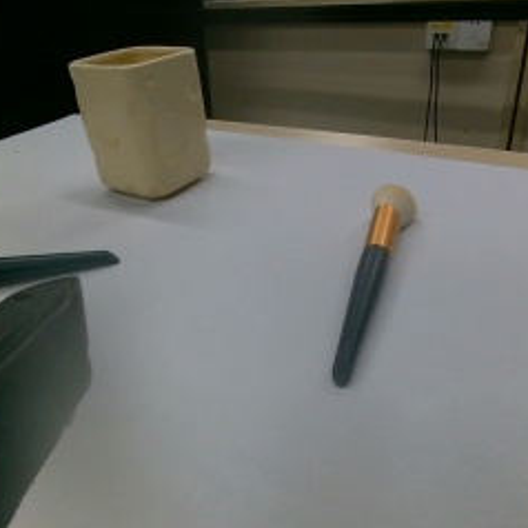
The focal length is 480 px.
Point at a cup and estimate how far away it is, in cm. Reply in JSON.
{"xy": [138, 89], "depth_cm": 35.3}
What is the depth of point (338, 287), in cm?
27.9
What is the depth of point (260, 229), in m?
0.347
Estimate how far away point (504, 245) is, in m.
0.304
